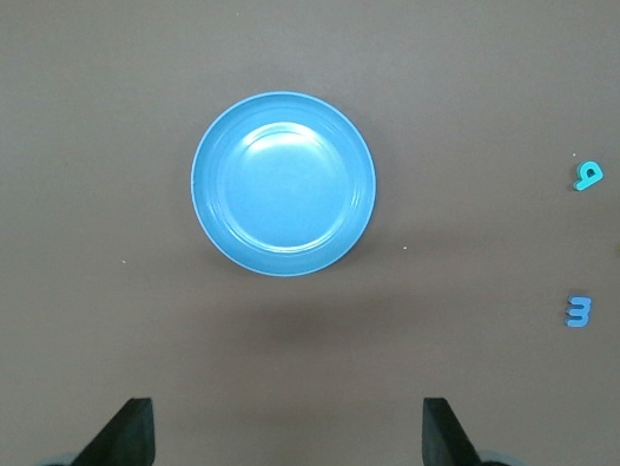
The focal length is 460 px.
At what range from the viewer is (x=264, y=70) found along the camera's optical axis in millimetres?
491

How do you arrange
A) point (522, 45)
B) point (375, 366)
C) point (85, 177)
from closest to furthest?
point (522, 45)
point (85, 177)
point (375, 366)

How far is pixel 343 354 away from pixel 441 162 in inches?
9.90

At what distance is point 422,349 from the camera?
544 millimetres

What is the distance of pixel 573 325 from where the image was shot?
1.739 ft

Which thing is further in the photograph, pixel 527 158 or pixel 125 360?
pixel 125 360

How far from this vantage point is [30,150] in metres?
0.511

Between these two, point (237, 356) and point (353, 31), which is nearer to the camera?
point (353, 31)

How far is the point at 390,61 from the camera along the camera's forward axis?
487mm

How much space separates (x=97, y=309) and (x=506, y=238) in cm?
48.5

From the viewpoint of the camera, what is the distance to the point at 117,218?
52.3 cm

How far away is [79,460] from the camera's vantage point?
117 mm

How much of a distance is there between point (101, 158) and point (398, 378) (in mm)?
429

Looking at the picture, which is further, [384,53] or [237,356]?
[237,356]

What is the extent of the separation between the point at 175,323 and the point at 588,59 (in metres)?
0.549

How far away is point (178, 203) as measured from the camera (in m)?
0.518

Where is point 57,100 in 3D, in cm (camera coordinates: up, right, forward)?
(14.4, -27.6, 50.1)

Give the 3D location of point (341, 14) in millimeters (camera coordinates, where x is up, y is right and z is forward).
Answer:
(230, 33, 479)

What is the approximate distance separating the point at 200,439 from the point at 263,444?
0.258 ft

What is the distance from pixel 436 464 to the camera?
0.134m

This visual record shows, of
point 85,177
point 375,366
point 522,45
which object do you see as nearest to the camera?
point 522,45

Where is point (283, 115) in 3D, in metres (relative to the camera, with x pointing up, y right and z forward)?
(0.127, -0.028, 0.491)

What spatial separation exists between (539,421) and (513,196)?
0.939ft
